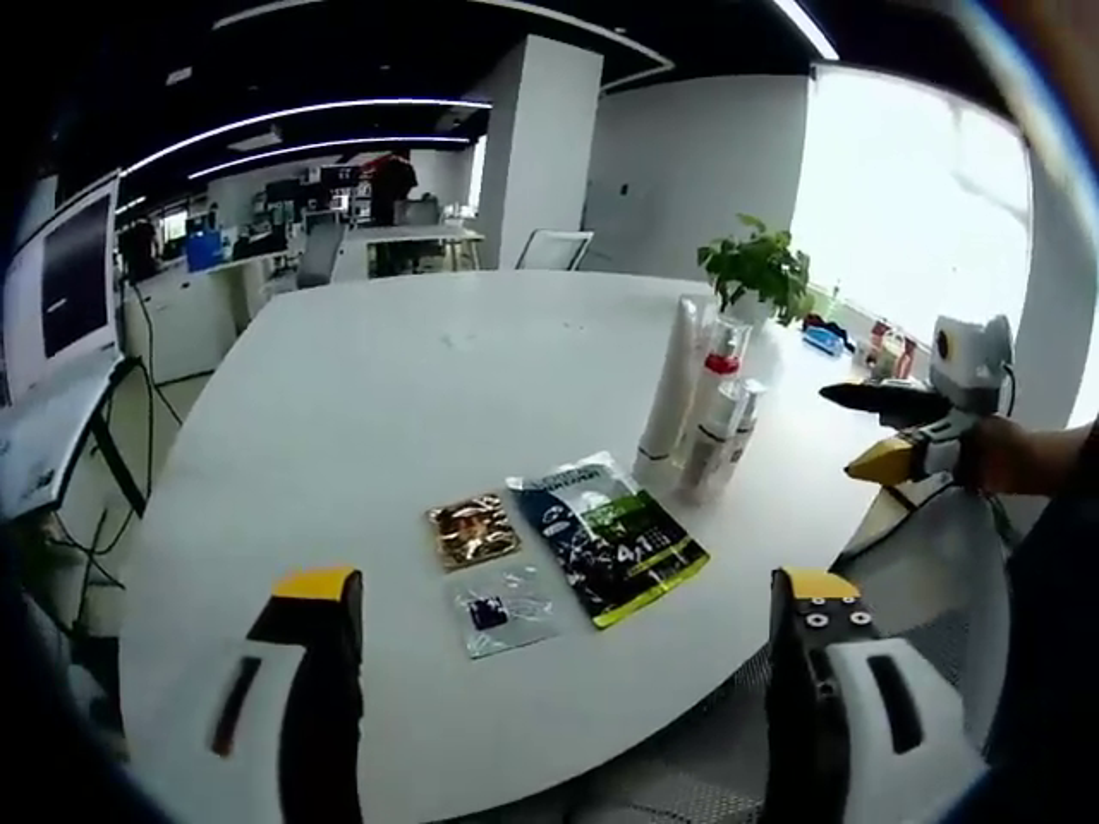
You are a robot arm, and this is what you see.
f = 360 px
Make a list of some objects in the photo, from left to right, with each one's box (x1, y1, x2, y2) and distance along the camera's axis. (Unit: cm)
- gray mesh chair: [297, 223, 345, 288], 158.7 cm
- black monitor: [321, 167, 362, 189], 335.0 cm
- brown foil packet: [428, 493, 520, 572], 28.0 cm
- clear plastic packet: [446, 563, 558, 659], 22.2 cm
- clear plastic packet: [507, 453, 709, 628], 27.4 cm
- gray mesh chair: [515, 230, 594, 270], 129.3 cm
- bottle with red cap: [677, 318, 752, 465], 30.9 cm
- green potted plant: [697, 215, 812, 326], 83.9 cm

